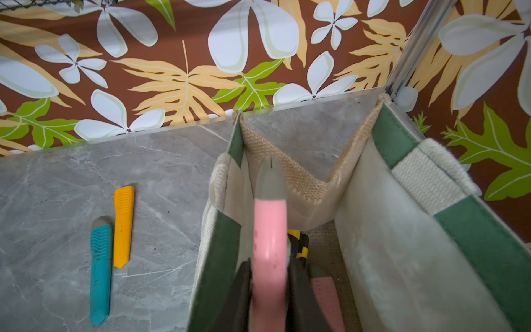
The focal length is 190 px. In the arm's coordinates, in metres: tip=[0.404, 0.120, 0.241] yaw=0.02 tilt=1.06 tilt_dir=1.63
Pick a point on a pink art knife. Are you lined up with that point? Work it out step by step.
Pink art knife: pixel (269, 229)
Going straight down, the gripper lands at: (265, 271)
Error right in the image ≈ 0.003 m
Error up in the image ≈ 0.010 m
Image right, in the arm's axes = (cos(yaw), sin(yaw)) = (cos(0.02), sin(0.02)) = (1.000, 0.020)
Image up, in the arm's axes = (-sin(yaw), cos(yaw)) = (-0.020, 1.000)
Move = error right × image right + error up × image up = 0.003 × (1.000, 0.020) + 0.010 × (-0.020, 1.000) = (0.003, 0.010) m
New position = tip + move = (0.404, 0.120) + (0.003, 0.010) = (0.407, 0.130) m
Distance to move = √(0.003² + 0.010²) = 0.010 m
Lined up (within 0.02 m)? 0.010 < 0.02, so yes
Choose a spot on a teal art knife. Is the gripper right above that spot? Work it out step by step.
Teal art knife: pixel (99, 270)
Going straight down, the gripper lands at: (265, 271)
Error right in the image ≈ -0.281 m
Error up in the image ≈ 0.024 m
Image right, in the arm's axes = (cos(yaw), sin(yaw)) = (cos(0.02), sin(0.02)) = (1.000, 0.020)
Image up, in the arm's axes = (-sin(yaw), cos(yaw)) = (-0.020, 1.000)
Move = error right × image right + error up × image up = -0.281 × (1.000, 0.020) + 0.024 × (-0.020, 1.000) = (-0.281, 0.018) m
New position = tip + move = (0.404, 0.120) + (-0.281, 0.018) = (0.123, 0.138) m
Distance to move = √((-0.281)² + 0.018²) = 0.282 m
Lined up (within 0.02 m)? 0.282 ≥ 0.02, so no
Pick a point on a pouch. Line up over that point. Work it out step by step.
Pouch: pixel (470, 235)
Going straight down, the gripper lands at: (265, 271)
Error right in the image ≈ 0.121 m
Error up in the image ≈ 0.020 m
Image right, in the arm's axes = (cos(yaw), sin(yaw)) = (cos(0.02), sin(0.02)) = (1.000, 0.020)
Image up, in the arm's axes = (-sin(yaw), cos(yaw)) = (-0.020, 1.000)
Move = error right × image right + error up × image up = 0.121 × (1.000, 0.020) + 0.020 × (-0.020, 1.000) = (0.121, 0.022) m
New position = tip + move = (0.404, 0.120) + (0.121, 0.022) = (0.525, 0.142) m
Distance to move = √(0.121² + 0.022²) = 0.123 m
Lined up before the move (within 0.02 m)? 0.123 ≥ 0.02, so no
